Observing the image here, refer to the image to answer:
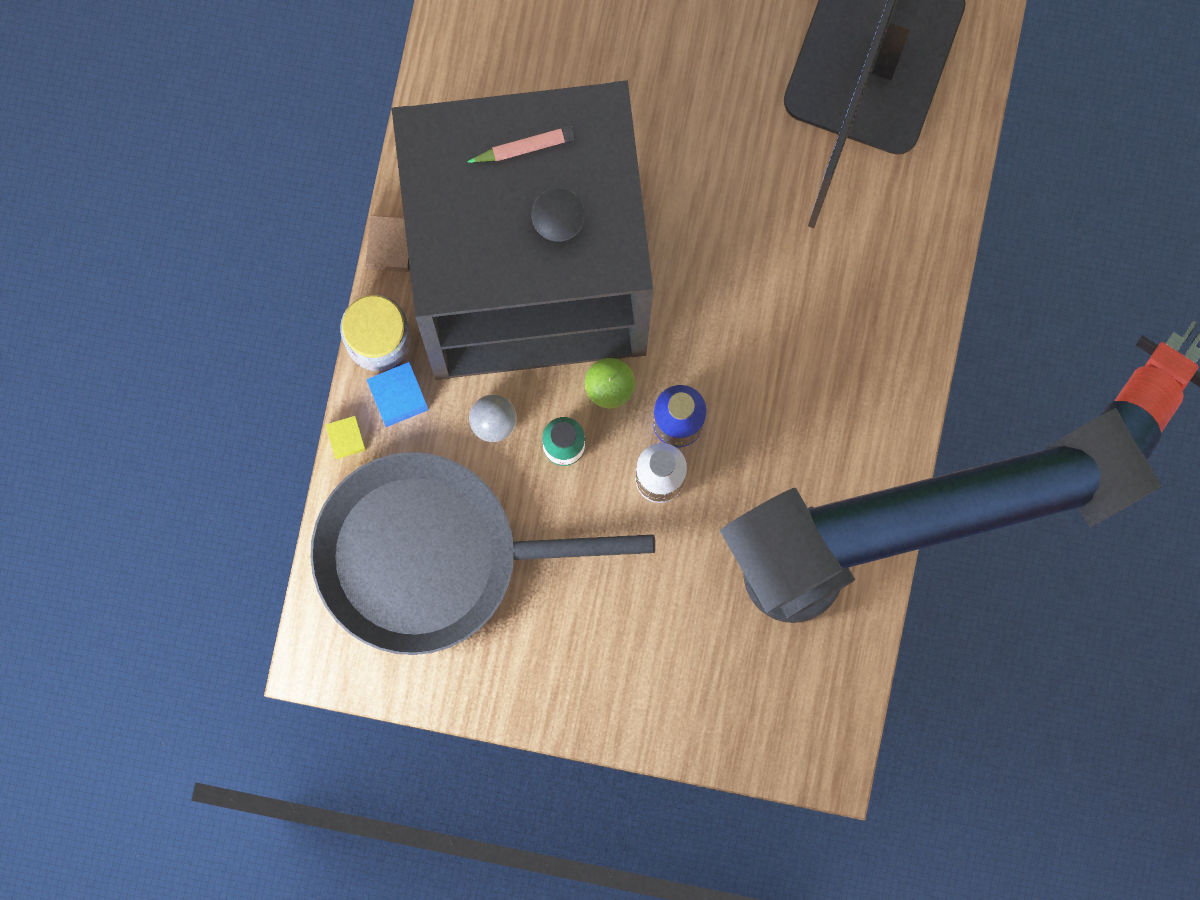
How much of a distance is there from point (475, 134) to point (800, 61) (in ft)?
2.138

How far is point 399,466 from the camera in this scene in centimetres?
439.0

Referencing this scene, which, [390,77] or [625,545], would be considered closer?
[625,545]

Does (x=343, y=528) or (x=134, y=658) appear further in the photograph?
(x=134, y=658)

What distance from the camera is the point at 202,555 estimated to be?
513.8 cm

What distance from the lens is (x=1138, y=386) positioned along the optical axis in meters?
4.015

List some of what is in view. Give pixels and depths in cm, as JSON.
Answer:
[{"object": "box", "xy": [387, 244], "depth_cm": 441.8}, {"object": "ball", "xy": [492, 418], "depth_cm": 436.7}]

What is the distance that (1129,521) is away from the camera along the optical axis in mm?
5146

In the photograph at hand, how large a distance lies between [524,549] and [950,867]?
3.396 feet

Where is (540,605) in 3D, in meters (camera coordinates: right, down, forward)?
(-0.071, 0.185, 4.398)

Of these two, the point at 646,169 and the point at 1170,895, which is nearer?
the point at 646,169

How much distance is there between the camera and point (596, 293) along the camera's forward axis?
392.8 centimetres

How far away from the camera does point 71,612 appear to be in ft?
16.826

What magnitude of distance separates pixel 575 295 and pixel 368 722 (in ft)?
4.379

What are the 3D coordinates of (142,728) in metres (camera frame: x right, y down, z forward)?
(-0.632, 0.385, 5.111)

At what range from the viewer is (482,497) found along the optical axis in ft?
14.386

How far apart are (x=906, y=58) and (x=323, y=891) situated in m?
1.453

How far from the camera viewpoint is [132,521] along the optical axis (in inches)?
202.49
